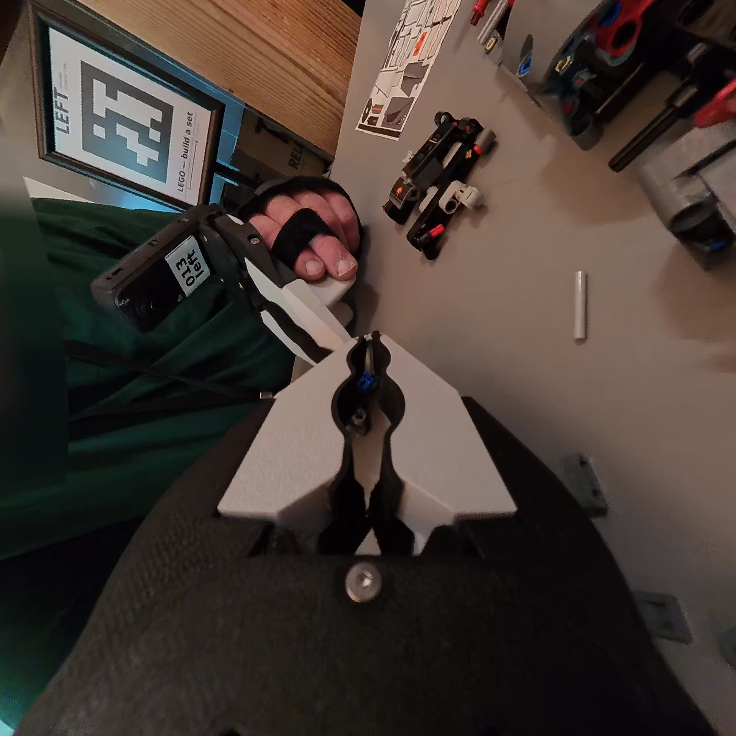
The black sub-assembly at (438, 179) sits eighteen centimetres from the camera.
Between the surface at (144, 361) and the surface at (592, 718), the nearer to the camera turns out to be the surface at (592, 718).
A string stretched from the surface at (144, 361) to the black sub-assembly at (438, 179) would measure thirty-two centimetres.
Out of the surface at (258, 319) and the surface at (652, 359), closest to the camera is the surface at (652, 359).
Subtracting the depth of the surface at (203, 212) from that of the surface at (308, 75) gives thirty-four centimetres.
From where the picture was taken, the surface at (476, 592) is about five centimetres away.
